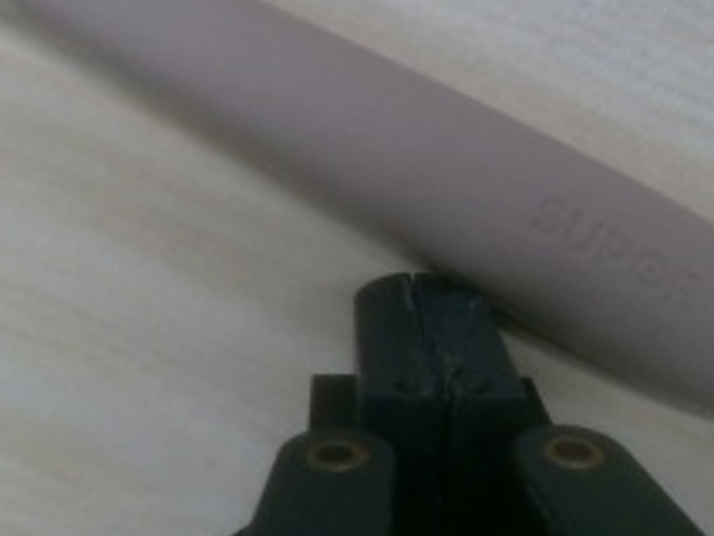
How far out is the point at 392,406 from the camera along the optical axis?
3.02 inches

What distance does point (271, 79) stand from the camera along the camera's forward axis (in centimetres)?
10.8

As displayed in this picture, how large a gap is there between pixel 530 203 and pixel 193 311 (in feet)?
0.194

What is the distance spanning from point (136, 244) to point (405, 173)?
0.049 m

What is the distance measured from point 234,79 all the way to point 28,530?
94mm

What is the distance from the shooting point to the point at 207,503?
0.133 m

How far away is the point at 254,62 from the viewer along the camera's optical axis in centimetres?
10.8

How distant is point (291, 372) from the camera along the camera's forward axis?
0.127m

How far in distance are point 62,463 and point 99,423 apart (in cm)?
1.1

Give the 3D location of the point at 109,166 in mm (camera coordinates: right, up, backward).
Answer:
(-42, 17, -122)

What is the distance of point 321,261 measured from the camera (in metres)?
0.123

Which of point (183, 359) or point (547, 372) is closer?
point (547, 372)

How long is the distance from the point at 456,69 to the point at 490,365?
5.4 centimetres

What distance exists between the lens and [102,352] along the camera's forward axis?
12.9 centimetres

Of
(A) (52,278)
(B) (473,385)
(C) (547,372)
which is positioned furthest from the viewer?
(A) (52,278)

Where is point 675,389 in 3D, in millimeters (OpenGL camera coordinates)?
(50, -19, -114)

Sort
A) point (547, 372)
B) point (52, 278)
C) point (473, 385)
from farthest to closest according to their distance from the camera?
point (52, 278), point (547, 372), point (473, 385)

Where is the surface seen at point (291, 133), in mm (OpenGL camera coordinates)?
(-10, 20, -109)

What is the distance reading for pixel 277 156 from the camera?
11.3 centimetres

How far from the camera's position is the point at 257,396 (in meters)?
0.128

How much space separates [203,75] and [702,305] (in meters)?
0.081

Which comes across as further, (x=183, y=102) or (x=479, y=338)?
(x=183, y=102)

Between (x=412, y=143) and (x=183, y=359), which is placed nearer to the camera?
(x=412, y=143)
